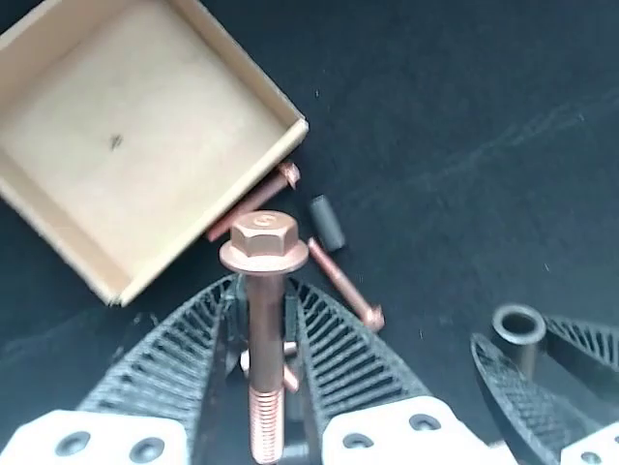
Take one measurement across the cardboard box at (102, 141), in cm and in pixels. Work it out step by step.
True size: about 16.4 cm
Endpoints: (22, 215), (225, 30)
Size in pixels = sqrt((225 - 22)^2 + (215 - 30)^2) = 275 px
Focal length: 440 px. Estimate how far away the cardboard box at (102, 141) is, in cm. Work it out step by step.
Depth = focal length * true size / size in pixels = 440 * 16.4 / 275 = 26.2 cm
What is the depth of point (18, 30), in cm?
23.5
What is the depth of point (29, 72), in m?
0.26
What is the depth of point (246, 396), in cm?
28.9
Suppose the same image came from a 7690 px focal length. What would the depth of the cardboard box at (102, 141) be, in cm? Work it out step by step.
Depth = focal length * true size / size in pixels = 7690 * 16.4 / 275 = 458.6 cm
